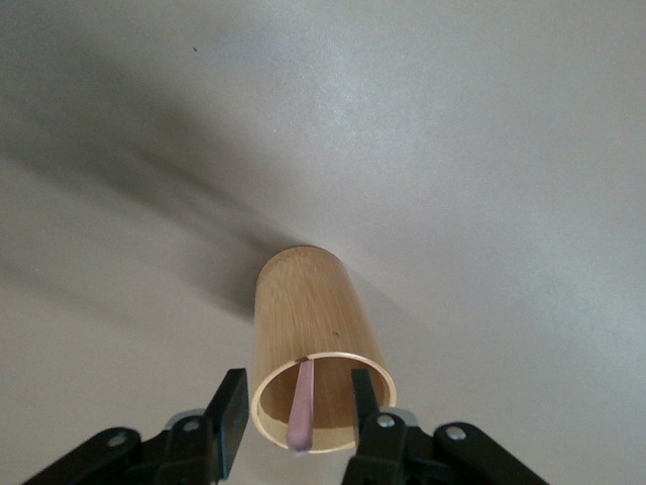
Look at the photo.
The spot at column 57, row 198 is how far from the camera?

Approx. 26.6cm.

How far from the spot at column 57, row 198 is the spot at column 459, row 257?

Approx. 30.8cm.

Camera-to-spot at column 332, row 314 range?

Approx. 22.7cm.

